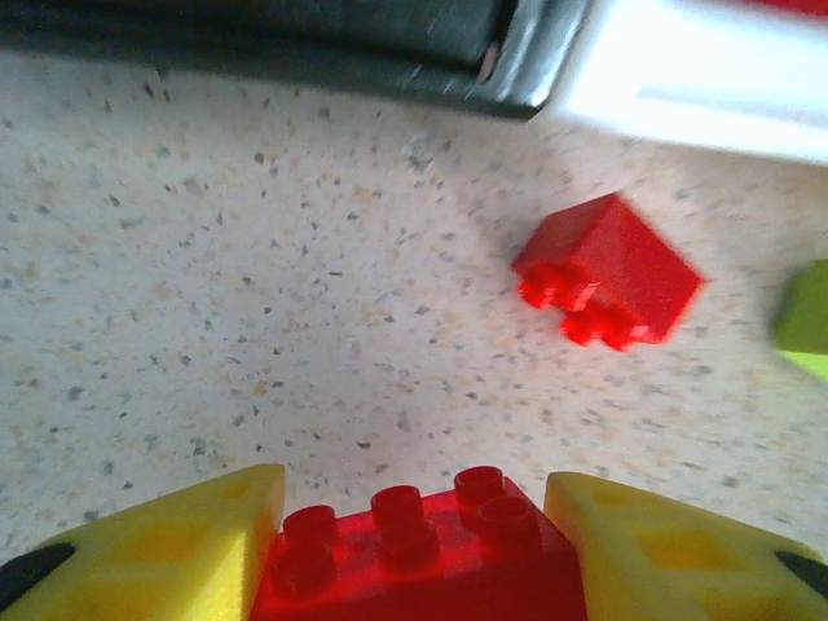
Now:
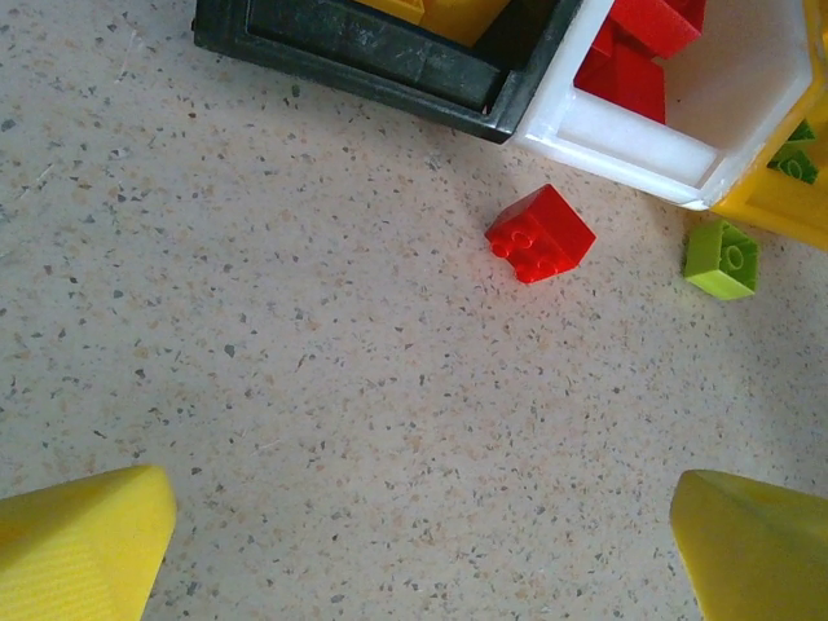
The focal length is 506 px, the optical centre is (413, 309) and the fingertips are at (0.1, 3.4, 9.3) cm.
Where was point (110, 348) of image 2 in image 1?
out of view
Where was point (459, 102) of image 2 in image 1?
[431, 59]
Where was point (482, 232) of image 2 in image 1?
[507, 262]
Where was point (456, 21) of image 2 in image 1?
out of view
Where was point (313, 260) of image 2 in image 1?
[215, 356]
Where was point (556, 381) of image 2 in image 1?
[627, 485]
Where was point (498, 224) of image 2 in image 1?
[534, 254]
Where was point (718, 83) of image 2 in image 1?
out of view
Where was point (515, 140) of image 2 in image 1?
[555, 108]
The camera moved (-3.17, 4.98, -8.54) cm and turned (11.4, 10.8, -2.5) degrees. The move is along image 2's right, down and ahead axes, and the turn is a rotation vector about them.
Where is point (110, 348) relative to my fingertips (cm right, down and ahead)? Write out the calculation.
Same point in image 1: out of view, so can't triangulate
Depth by eye ≈ 15.6 cm
Right of the camera ≈ -9.5 cm
Down from the camera ≈ 1.2 cm
From the fingertips = (right, down, depth) − fingertips = (-9.5, 1.2, 15.6) − (0.1, 3.4, 9.3) = (-9.6, -2.2, 6.3) cm
Between the fingers? no
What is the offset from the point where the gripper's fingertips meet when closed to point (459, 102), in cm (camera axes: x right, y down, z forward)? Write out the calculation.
Same point in image 1: (431, 59)
Lens distortion: small
Without the rotation = (431, 59) rotated by (-11.4, -10.8, 2.5) degrees = (345, 172)
Parallax in x = 345 − 459 = -114 px
Pixels from centre = 345 − 413 = -68 px
Depth = (focal length × move right − pixels from centre × move ahead) / parallax = (506 × (-3.17) − (-68) × (-8.54)) / (-114) = (-1604.02 − 580.72) / (-114) = -2184.74 / (-114) = 19.2 cm
Right of the camera = (x − centre x) × depth / focal length = (459 − 413) × 19.2 / 506 = 1.7 cm
Down from the camera = (y − centre y) × depth / focal length = (102 − 309) × 19.2 / 506 = -7.9 cm
From the fingertips = (right, down, depth) − fingertips = (1.7, -7.9, 19.2) − (0.1, 3.4, 9.3) = (1.6, -11.3, 9.9) cm
Between the fingers? no
